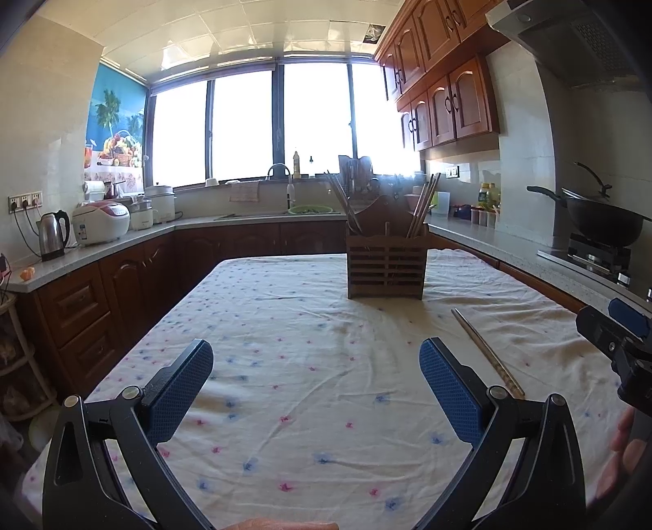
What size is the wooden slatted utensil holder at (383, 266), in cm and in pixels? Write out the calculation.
Actual span ≈ 18.9 cm
Edge pixels: (386, 297), (388, 197)
Apparent span = √((388 - 386)² + (297 - 197)²) = 100 px
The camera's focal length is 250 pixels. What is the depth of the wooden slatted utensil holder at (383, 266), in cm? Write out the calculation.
Depth = focal length × actual span / apparent span = 250 × 18.9 / 100 = 47.2 cm
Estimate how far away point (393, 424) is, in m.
0.181
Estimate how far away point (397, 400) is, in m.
0.210
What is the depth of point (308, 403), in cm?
21.5
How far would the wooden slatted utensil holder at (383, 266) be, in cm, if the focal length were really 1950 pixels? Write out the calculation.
Depth = focal length × actual span / apparent span = 1950 × 18.9 / 100 = 368.6 cm
